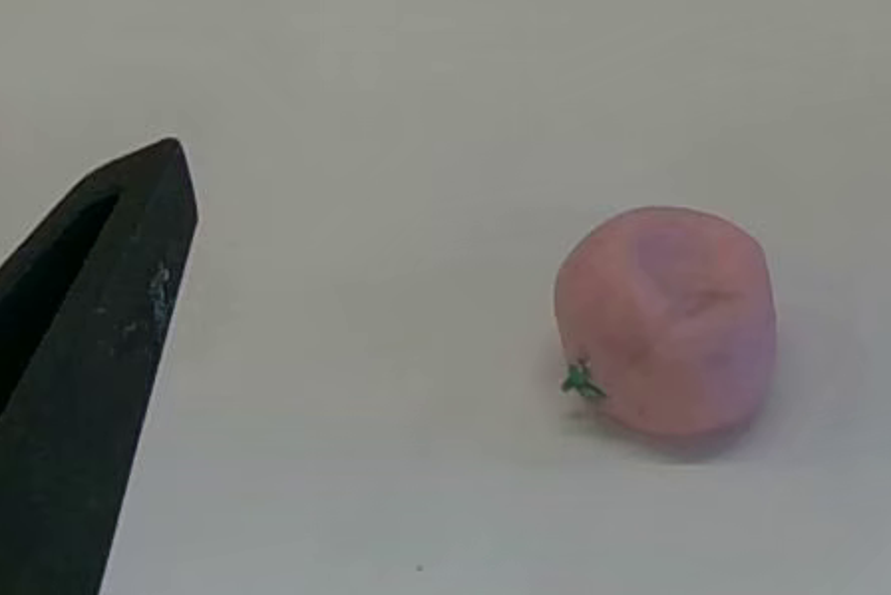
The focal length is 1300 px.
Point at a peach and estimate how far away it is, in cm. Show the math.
Pixel: (661, 297)
Edge pixels: (665, 207), (665, 438)
Span in pixels = 438 - 207 = 231 px
Real span ≈ 6.9 cm
Distance = focal length · real span / span in pixels = 1300 · 6.9 / 231 = 38.8 cm
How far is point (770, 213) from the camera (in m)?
0.47
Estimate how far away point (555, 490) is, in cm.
38.3
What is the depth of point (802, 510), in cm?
37.5
